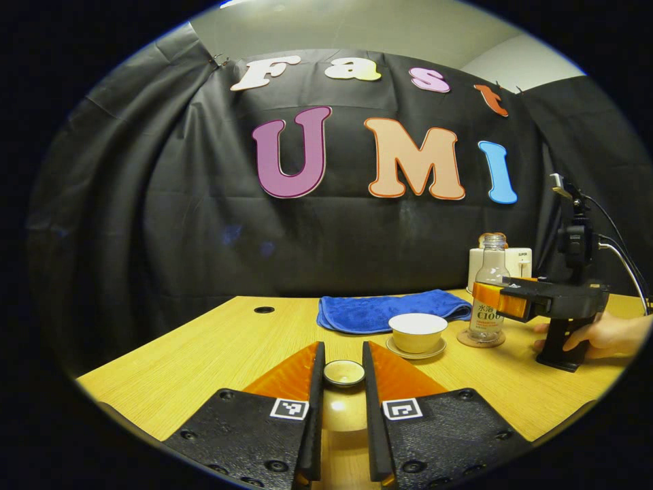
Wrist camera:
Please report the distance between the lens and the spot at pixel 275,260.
Roughly 642mm.
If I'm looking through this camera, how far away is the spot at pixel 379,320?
Roughly 385mm.
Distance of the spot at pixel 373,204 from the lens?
Roughly 622mm.
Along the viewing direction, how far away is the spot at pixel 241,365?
Roughly 239mm.
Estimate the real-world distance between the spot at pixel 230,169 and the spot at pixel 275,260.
Roughly 371mm.
